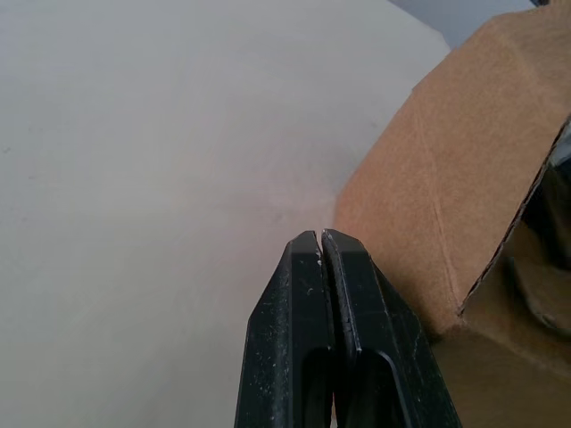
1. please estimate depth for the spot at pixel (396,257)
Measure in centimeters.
approximately 8.9 centimeters
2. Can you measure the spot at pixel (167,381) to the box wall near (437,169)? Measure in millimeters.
approximately 87 millimeters
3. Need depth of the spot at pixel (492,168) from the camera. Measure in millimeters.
approximately 72 millimeters
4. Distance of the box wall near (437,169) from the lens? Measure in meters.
approximately 0.087 meters
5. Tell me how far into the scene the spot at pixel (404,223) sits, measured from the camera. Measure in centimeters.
approximately 9.1 centimeters
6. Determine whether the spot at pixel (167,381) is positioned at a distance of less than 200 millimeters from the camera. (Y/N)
Y
